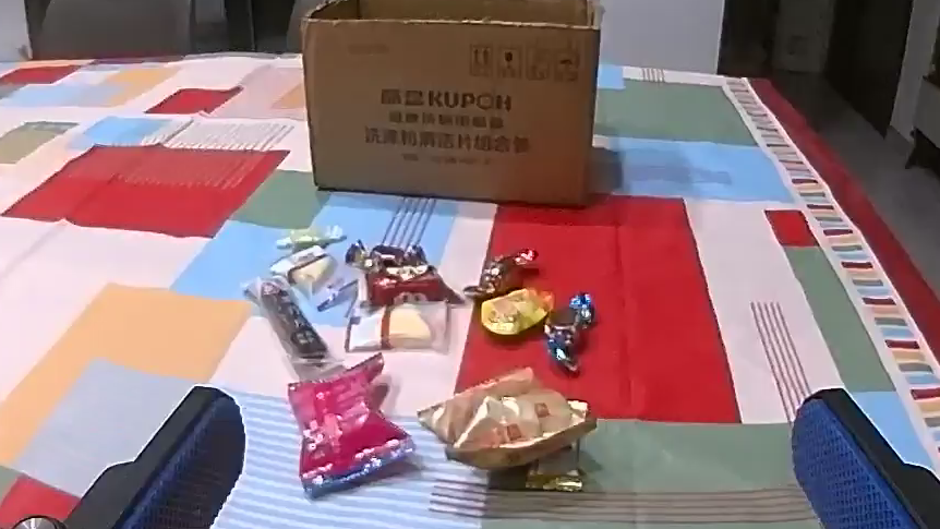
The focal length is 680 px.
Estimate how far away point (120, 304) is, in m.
0.404
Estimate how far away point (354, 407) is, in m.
0.310
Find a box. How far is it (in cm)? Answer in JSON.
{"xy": [452, 107], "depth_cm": 51.9}
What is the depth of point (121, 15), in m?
1.023
